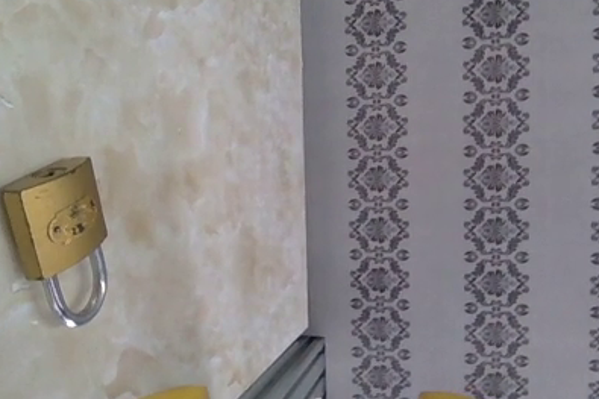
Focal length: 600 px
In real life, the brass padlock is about 7.4 cm long.
